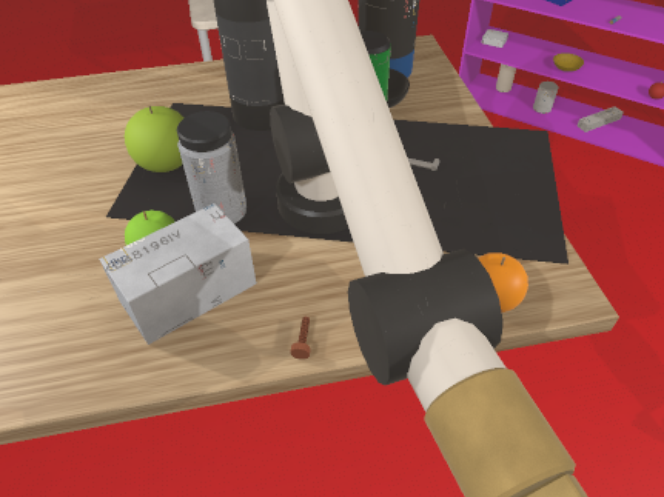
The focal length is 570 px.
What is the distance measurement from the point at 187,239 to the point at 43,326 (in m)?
0.18

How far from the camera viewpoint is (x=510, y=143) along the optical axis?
2.546ft

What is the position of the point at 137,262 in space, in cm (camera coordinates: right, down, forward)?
(-18.7, 1.4, 54.4)

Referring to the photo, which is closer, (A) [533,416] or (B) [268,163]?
(A) [533,416]

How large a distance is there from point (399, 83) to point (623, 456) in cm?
113.1

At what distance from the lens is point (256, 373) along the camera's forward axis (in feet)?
1.77

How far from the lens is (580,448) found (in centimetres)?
141.6

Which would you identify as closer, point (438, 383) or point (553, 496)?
point (553, 496)

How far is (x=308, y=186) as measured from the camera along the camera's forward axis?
64.0 centimetres

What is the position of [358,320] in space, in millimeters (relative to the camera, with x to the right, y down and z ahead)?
(20, 57, 441)

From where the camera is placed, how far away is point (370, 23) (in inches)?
32.53

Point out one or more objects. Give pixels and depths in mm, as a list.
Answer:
- jar (211,163): 598 mm
- box (181,271): 535 mm

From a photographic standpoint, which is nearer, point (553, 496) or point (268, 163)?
point (553, 496)

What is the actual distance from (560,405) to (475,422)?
129.9 cm

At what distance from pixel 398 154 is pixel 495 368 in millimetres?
181

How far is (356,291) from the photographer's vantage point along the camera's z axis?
421mm

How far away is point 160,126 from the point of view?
690mm

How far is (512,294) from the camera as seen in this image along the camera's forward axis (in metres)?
0.55
